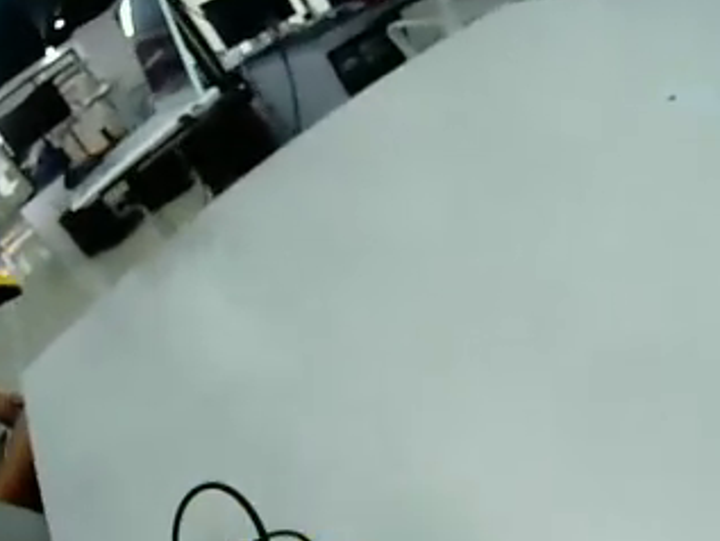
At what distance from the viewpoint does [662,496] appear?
5.52 inches

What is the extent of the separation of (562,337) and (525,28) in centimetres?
68.8

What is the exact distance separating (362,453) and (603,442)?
110 millimetres

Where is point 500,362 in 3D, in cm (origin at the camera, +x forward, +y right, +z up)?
(22.5, 7.0, -4.3)

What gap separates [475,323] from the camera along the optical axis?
25.2 centimetres

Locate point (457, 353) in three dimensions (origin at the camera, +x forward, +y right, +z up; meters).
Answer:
(0.240, 0.051, -0.041)

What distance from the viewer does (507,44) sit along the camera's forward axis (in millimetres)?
661

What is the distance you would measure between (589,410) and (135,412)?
0.958 feet

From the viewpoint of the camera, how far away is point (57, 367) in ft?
1.392

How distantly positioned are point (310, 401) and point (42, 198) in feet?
12.099

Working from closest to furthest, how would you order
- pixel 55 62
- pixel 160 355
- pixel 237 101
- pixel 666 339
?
pixel 666 339 < pixel 160 355 < pixel 237 101 < pixel 55 62

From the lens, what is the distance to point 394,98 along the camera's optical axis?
63.7 cm

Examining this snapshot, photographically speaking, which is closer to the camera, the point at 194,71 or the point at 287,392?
the point at 287,392

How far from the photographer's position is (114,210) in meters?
3.600

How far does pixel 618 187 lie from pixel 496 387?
0.179 meters

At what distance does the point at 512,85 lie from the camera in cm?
51.3

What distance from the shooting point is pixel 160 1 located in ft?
1.807

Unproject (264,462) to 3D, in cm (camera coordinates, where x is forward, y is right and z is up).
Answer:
(22.9, -4.7, -9.8)

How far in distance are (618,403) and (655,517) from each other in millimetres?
54

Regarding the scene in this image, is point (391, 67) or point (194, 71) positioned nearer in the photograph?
point (194, 71)

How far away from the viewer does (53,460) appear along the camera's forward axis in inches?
11.69

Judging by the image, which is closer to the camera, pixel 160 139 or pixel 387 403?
pixel 387 403

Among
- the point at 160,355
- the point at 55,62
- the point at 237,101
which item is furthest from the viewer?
the point at 55,62
